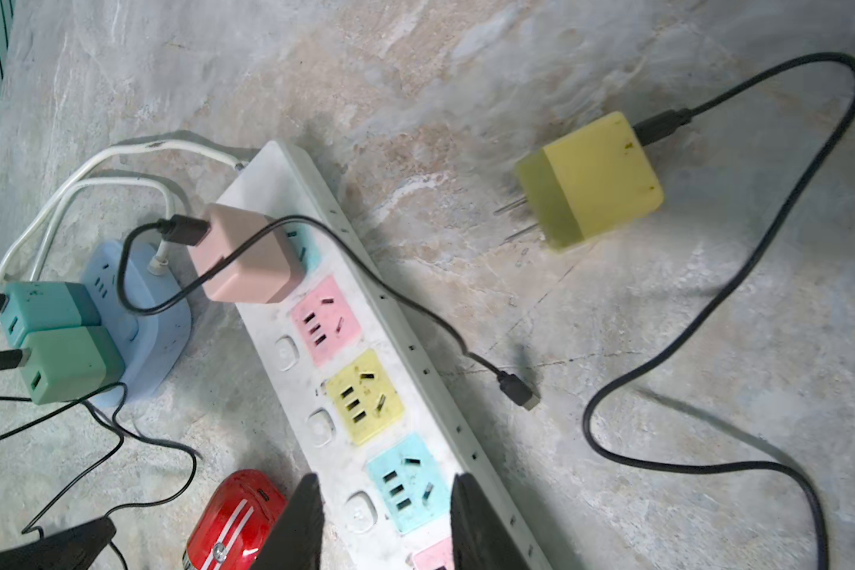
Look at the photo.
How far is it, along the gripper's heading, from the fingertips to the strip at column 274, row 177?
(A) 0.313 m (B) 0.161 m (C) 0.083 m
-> (B) 0.161 m
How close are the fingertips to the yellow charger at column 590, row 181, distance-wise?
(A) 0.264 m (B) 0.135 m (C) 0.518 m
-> (B) 0.135 m
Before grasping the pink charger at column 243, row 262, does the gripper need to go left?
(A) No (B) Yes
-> (B) Yes
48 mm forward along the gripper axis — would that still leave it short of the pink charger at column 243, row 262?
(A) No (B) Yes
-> (B) Yes
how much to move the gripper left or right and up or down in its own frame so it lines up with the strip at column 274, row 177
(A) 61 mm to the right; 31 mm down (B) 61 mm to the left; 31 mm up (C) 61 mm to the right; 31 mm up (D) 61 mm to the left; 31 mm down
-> (B) 61 mm to the left; 31 mm up
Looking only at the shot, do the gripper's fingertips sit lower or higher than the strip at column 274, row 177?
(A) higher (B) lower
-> (B) lower
